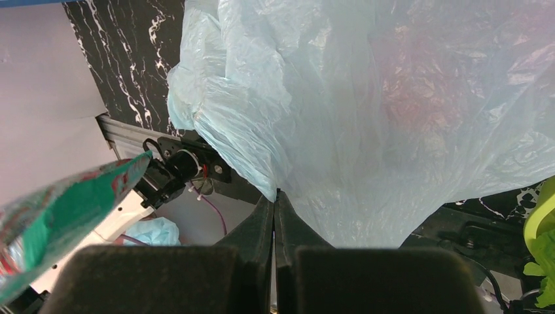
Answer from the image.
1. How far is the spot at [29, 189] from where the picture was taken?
around 0.634 m
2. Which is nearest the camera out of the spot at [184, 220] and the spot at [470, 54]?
the spot at [470, 54]
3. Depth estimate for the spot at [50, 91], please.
around 0.622 m
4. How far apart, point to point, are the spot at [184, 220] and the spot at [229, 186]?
around 0.271 m
